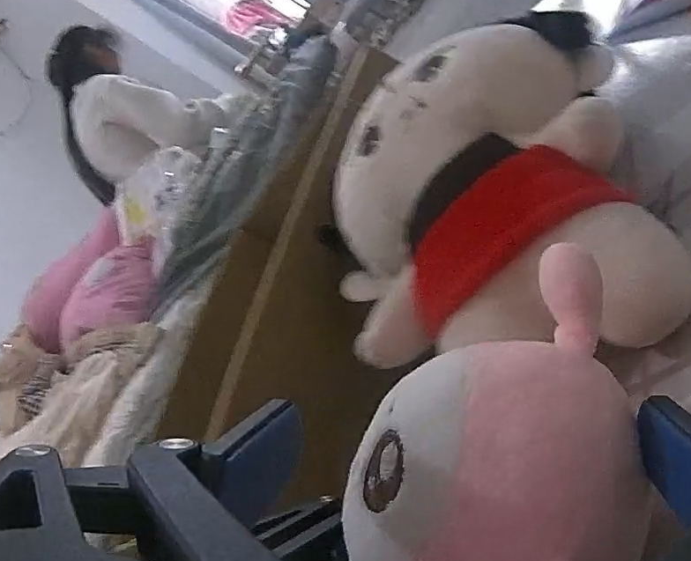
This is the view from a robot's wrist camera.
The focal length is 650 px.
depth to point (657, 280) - 198 mm
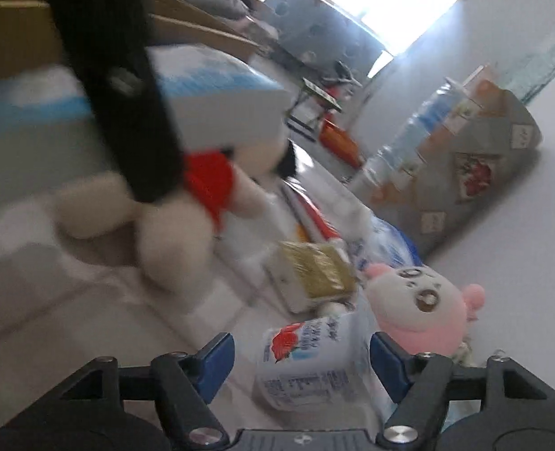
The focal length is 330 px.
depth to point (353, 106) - 2462 mm
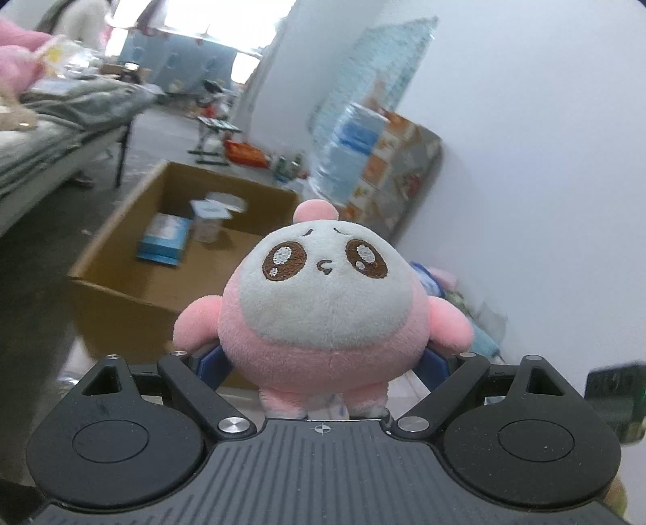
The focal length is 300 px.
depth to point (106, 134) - 895 mm
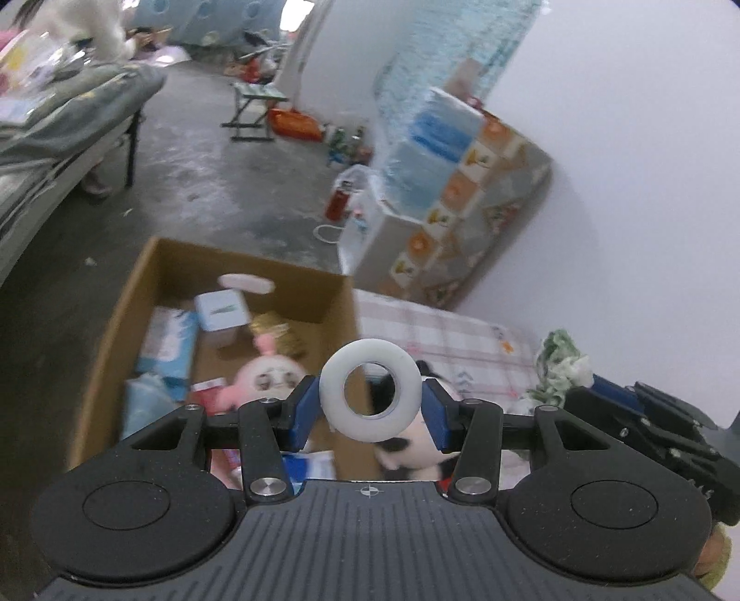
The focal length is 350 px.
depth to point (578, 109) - 677 mm
